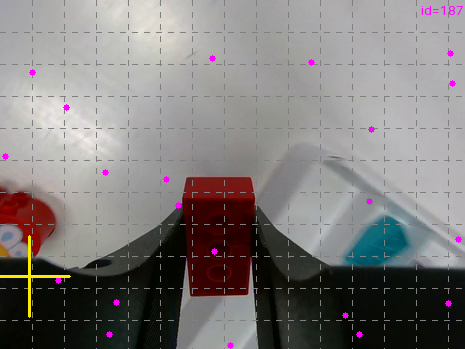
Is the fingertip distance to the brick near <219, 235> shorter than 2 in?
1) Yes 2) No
1) Yes
